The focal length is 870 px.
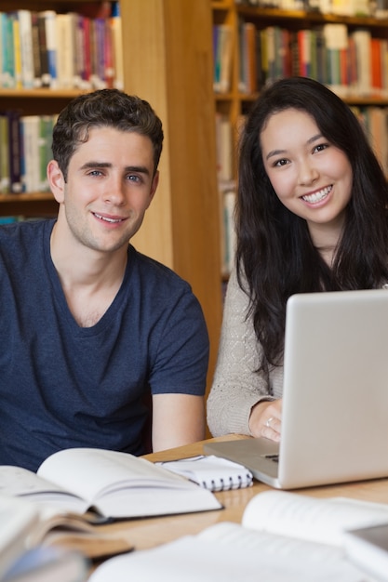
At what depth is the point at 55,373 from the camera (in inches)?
72.5

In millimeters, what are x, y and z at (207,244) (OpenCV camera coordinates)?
(47, -166, 3158)

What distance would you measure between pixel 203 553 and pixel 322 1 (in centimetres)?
349

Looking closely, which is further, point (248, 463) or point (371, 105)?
point (371, 105)

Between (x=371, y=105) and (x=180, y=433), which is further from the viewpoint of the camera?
(x=371, y=105)

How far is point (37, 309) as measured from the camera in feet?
6.13

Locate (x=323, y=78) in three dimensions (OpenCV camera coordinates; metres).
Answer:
(0.59, -0.97, 3.99)

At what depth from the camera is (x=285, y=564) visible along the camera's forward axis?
814mm

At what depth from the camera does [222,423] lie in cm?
170

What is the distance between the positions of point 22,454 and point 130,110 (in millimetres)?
781

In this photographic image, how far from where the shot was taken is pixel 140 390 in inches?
75.6

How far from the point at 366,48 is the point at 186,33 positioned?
1404 mm

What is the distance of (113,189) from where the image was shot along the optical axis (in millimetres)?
1842

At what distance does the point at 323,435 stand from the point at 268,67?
2854mm

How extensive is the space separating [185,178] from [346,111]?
110cm

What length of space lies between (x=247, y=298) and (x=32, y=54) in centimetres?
171

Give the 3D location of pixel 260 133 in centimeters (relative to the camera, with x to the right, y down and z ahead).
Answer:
(16, -37, 207)

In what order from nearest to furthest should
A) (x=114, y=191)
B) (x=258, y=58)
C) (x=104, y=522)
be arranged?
1. (x=104, y=522)
2. (x=114, y=191)
3. (x=258, y=58)

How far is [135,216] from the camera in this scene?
187 centimetres

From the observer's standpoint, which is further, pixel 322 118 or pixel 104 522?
pixel 322 118

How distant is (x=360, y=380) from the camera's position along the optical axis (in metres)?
1.18

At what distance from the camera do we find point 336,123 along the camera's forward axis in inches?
77.4

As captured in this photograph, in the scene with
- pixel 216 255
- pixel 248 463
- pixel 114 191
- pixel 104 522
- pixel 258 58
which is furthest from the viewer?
pixel 258 58
